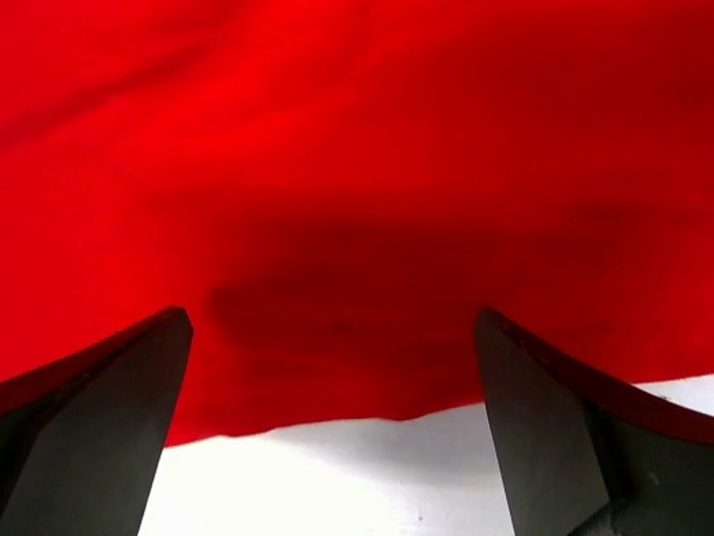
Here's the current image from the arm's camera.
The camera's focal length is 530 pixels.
- Estimate depth: the spot at pixel (337,321). In meters, please.
- 0.163 m
- How much deeper does the spot at pixel (192,278) sit in the image than the spot at pixel (370,76), in meters?
- 0.032 m
- Could you estimate how far the hem seen at (327,412) is from the camera, in meters?
- 0.177 m
- How far off is the spot at pixel (234,411) from whoever took this picture, in meters?
- 0.184 m
- What's the 3D distance the spot at pixel (333,23) to the hem seen at (327,412), in meters?
- 0.118 m
